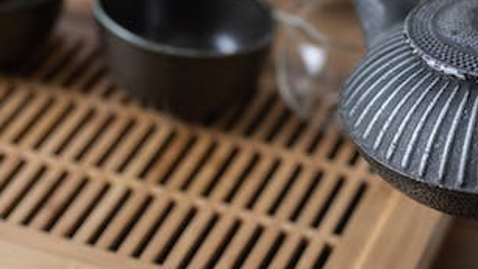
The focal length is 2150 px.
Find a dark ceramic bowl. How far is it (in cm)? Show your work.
Location: (183, 36)
Opposite edges: (92, 8), (263, 61)
Size in the image = √((263 - 92)² + (61 - 8)²) = 179 px
Real size ≈ 10.4 cm
Distance from the camera = focal length · real size / size in the image = 2150 · 10.4 / 179 = 124.9 cm
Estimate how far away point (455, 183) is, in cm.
97.4
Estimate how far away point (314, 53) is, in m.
1.278
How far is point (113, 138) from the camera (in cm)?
119.7
